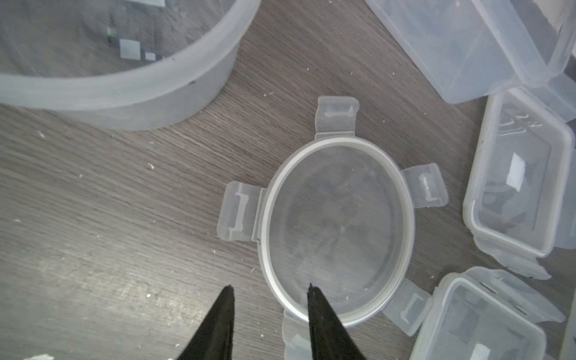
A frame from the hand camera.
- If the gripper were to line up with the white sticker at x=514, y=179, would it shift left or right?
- Right.
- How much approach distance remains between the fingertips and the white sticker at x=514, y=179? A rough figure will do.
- 6 inches.
